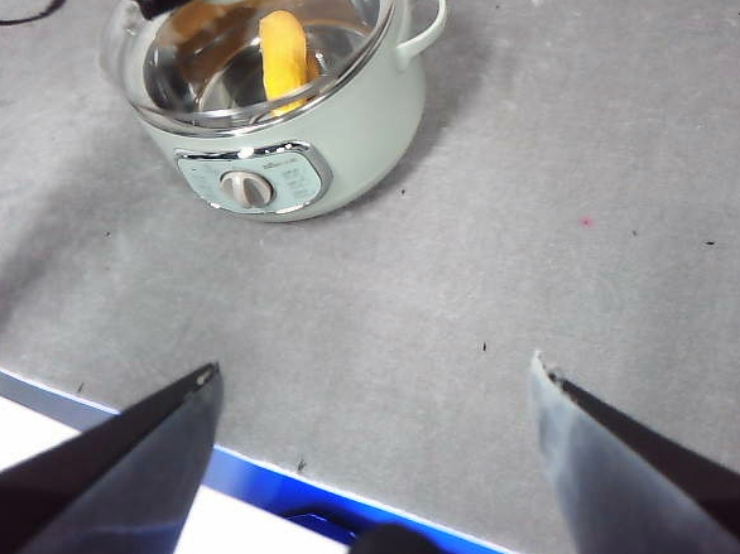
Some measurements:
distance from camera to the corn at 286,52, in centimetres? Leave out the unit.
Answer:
50.7
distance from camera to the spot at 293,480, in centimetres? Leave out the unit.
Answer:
42.3
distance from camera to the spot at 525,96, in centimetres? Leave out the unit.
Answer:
52.3
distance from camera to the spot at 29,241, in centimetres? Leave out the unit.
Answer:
59.3
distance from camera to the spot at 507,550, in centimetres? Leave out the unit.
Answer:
36.6
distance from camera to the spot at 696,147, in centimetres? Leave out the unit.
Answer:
45.7
